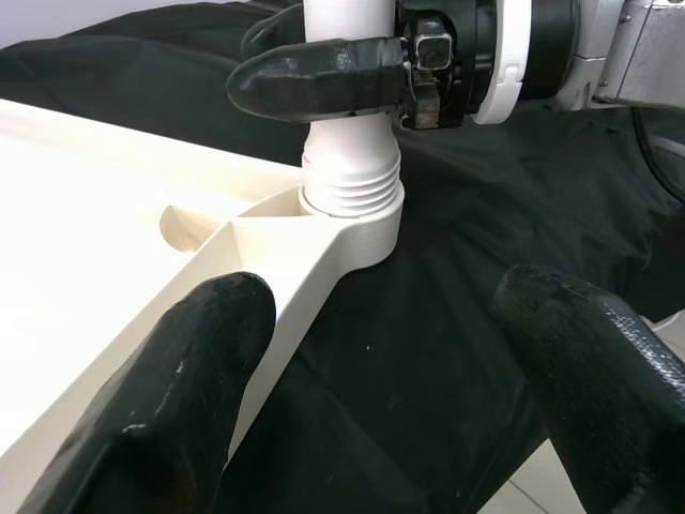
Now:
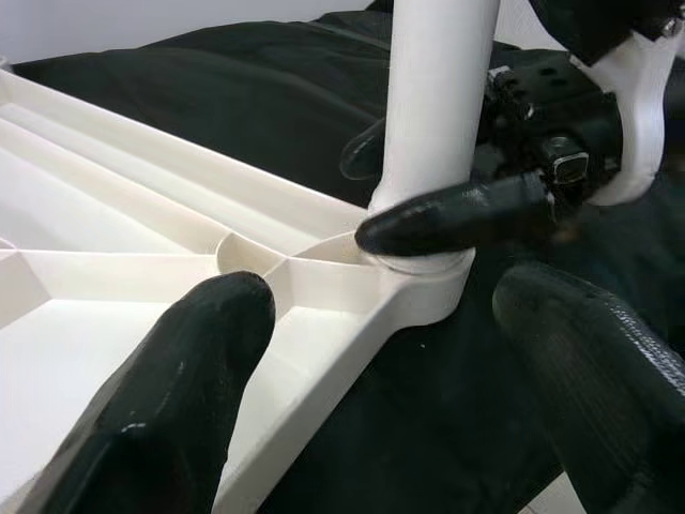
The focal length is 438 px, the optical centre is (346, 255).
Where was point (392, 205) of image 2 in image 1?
moved
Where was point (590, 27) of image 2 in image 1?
out of view
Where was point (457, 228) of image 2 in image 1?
moved
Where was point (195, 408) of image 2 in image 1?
on the gripper
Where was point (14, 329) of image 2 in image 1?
out of view
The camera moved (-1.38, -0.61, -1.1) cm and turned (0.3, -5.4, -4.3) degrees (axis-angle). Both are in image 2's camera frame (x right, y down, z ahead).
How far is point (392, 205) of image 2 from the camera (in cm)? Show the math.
Same point in image 1: it moved, so can't triangulate
Estimated depth ~ 17.7 cm
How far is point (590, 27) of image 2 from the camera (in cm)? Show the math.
Same point in image 1: out of view, so can't triangulate
Estimated depth ~ 14.0 cm
